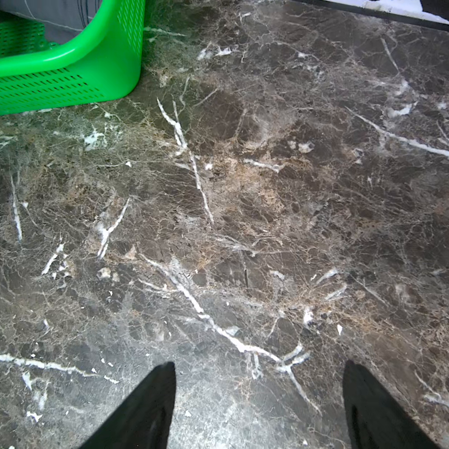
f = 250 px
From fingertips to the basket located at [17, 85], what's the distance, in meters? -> 0.380
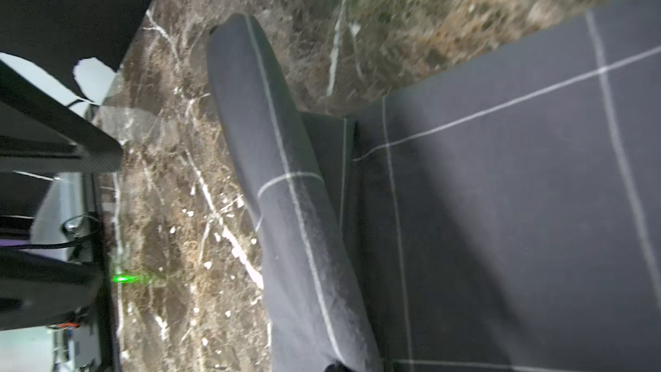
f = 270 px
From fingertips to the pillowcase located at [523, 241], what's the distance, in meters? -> 0.072
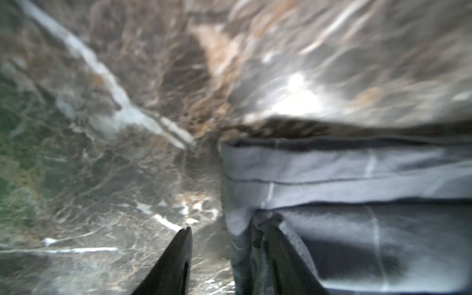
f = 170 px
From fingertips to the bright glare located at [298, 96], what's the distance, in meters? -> 0.079
